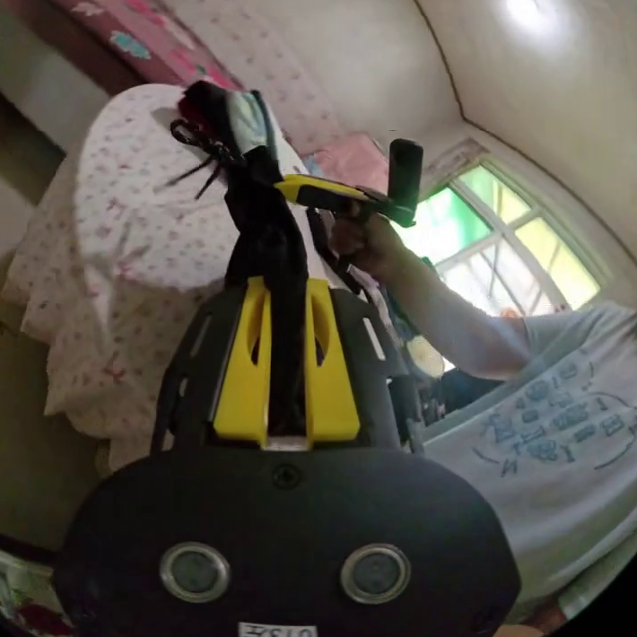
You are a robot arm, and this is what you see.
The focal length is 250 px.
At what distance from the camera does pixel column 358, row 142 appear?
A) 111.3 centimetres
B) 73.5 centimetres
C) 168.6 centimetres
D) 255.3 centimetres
D
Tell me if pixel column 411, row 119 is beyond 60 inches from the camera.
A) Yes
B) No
A
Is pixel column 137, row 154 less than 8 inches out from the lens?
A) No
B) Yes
A
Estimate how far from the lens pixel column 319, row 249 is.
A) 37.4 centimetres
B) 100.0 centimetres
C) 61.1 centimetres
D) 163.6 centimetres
B
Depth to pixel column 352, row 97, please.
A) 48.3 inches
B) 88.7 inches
B
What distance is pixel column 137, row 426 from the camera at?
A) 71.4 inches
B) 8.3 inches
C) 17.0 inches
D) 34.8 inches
B
